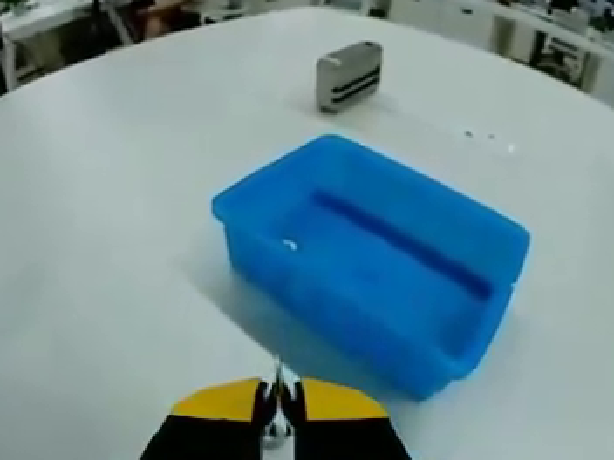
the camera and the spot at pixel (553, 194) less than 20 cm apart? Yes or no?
no

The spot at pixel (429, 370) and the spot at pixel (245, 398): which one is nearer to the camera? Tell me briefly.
The spot at pixel (245, 398) is nearer the lens.

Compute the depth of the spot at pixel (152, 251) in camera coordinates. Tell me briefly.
Somewhere near 24.7 cm.

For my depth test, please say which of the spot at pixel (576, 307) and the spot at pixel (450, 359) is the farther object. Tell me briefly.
Farther: the spot at pixel (576, 307)

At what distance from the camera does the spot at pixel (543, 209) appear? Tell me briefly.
About 31.3 cm from the camera.

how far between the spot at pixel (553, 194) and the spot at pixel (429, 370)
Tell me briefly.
~29.1 cm

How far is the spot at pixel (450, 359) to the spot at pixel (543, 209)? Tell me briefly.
approx 24.9 cm

